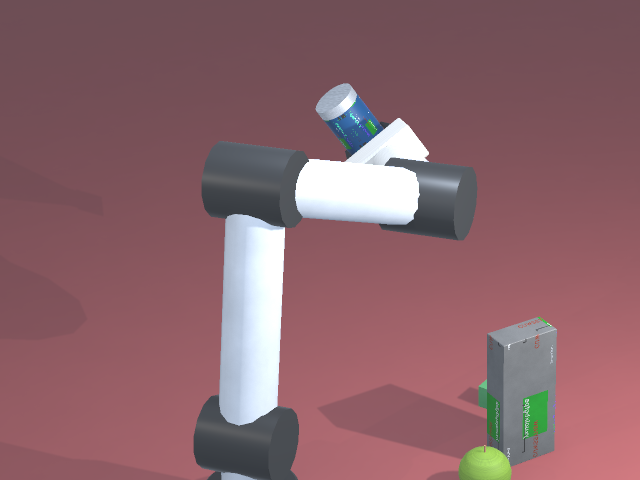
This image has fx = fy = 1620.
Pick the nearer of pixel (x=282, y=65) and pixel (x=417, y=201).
pixel (x=417, y=201)
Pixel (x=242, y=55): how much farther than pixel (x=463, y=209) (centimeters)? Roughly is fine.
161
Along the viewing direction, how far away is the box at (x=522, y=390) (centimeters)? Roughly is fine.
218
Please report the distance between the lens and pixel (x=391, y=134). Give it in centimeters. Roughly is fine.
226
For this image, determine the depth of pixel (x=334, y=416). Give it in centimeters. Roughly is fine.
236
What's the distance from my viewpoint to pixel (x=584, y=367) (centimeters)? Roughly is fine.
244
